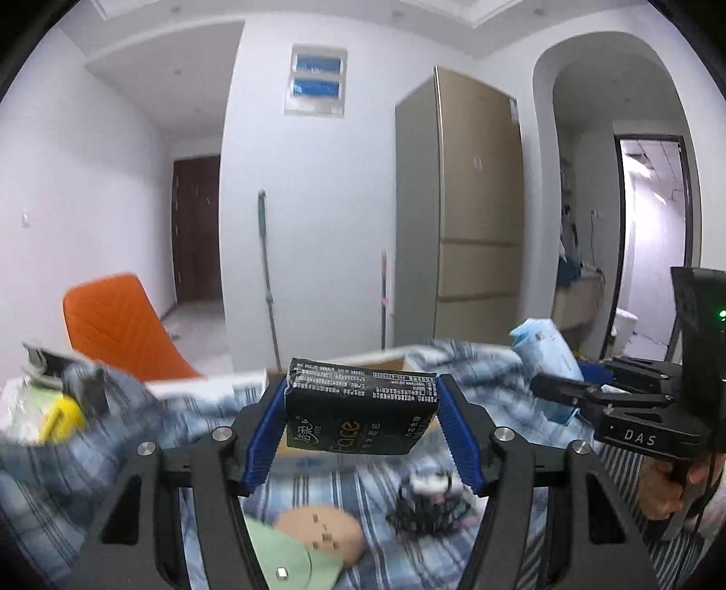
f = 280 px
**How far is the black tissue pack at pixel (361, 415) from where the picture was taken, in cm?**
10.5 centimeters

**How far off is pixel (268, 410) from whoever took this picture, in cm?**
8.8 centimeters

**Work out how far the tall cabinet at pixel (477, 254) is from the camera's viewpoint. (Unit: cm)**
114.9 centimeters

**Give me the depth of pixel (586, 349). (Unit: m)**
2.030 meters

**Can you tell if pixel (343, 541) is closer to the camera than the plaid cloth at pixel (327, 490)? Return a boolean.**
true

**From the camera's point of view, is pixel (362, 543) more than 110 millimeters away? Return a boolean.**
true

